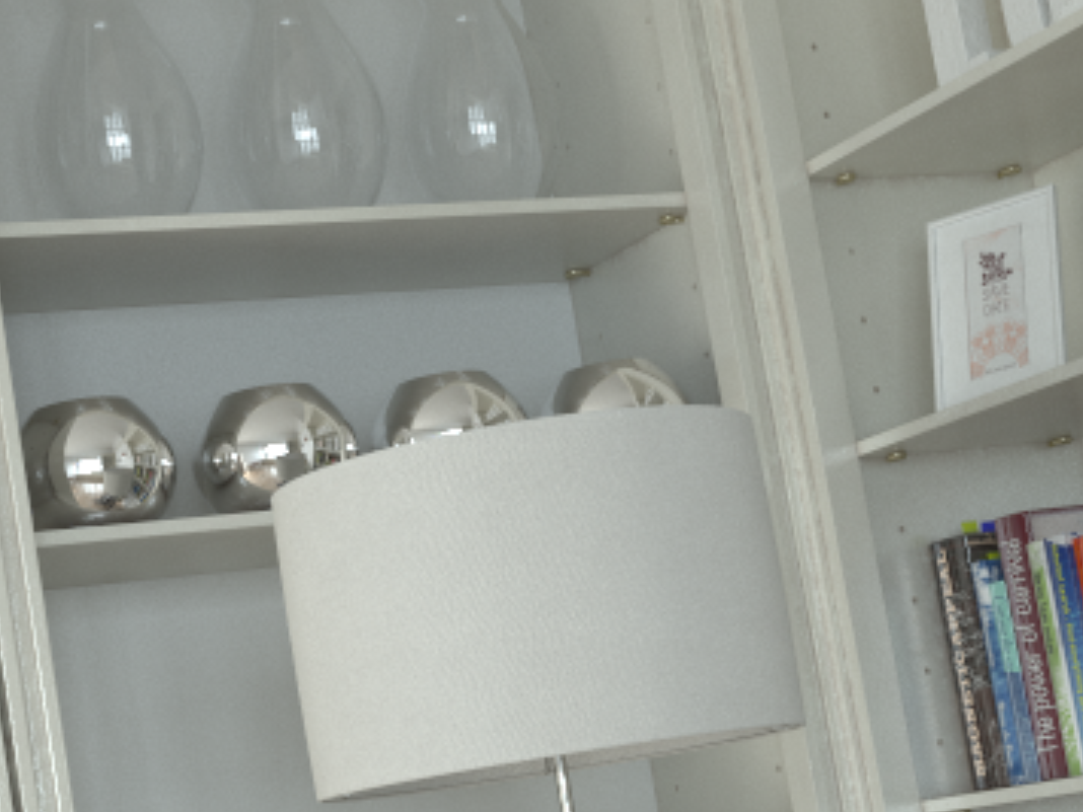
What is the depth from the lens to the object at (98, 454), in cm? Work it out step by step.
Edges: (24, 462), (175, 462)
Physical size across the view ≈ 16.0 cm
Size in the image = 175 − 24 = 151 px
Focal length ≈ 2700 px
Depth = focal length × physical size ÷ size in the image = 2700 × 16.0 ÷ 151 = 286.1 cm
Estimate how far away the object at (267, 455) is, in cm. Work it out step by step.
Edges: (201, 489), (336, 407)
Physical size across the view ≈ 17.4 cm
Size in the image = √((336 − 201)² + (489 − 407)²) = 158 px
Depth = focal length × physical size ÷ size in the image = 2700 × 17.4 ÷ 158 = 297.3 cm
